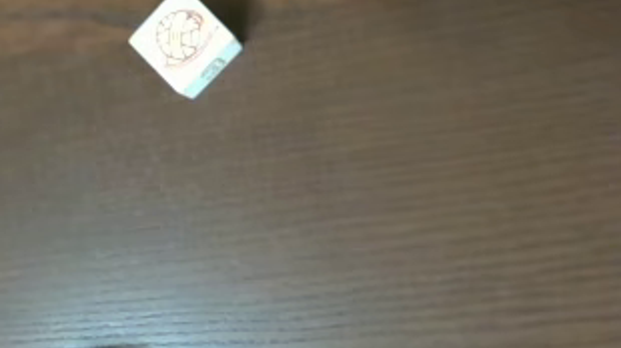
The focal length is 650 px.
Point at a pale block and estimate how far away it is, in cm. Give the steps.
Pixel: (187, 45)
Edge pixels: (157, 70), (214, 14)
Size in the image = sqrt((214 - 157)**2 + (70 - 14)**2) = 80 px
True size ~ 3.0 cm
Distance from the camera = focal length * true size / size in the image = 650 * 3.0 / 80 = 24.4 cm
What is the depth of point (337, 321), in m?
0.28
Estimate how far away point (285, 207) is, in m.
0.28
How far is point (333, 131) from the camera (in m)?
0.27
